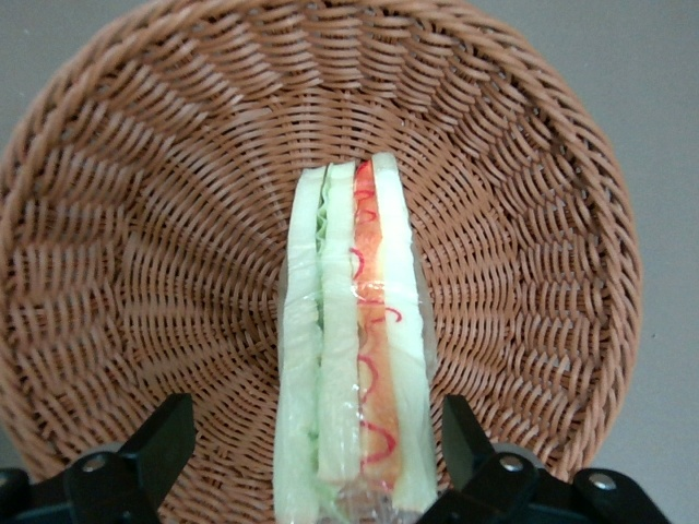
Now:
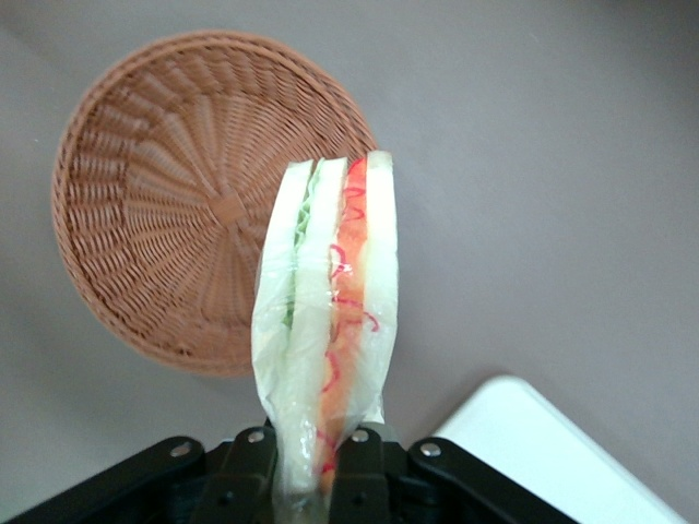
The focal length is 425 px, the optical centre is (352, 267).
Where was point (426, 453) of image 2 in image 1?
on the gripper
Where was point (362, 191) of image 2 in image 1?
moved
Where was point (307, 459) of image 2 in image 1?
moved
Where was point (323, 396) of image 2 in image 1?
moved
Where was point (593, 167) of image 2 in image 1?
out of view
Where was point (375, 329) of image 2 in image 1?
moved
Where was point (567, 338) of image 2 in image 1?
out of view
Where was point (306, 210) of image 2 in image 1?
moved
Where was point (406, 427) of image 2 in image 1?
out of view
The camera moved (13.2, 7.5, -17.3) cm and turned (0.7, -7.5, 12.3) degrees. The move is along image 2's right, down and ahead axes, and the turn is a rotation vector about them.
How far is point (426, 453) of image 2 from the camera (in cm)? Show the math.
In image 1: it moves with the camera, so can't triangulate
Depth ≈ 10.8 cm
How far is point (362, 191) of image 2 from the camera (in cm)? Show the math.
In image 1: it moved, so can't triangulate
Depth ≈ 16.6 cm
